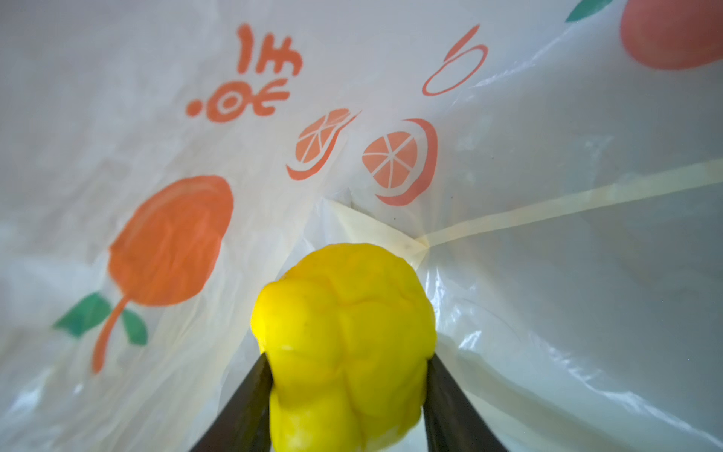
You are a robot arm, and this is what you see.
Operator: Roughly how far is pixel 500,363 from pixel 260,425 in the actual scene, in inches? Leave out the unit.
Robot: 5.4
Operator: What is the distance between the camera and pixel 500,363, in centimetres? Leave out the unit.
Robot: 14.8
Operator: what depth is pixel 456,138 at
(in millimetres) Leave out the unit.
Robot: 165
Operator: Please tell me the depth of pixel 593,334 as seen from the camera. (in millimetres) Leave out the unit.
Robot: 121
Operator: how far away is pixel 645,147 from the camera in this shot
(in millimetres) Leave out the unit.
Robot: 110
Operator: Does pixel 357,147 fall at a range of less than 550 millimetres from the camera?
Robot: yes
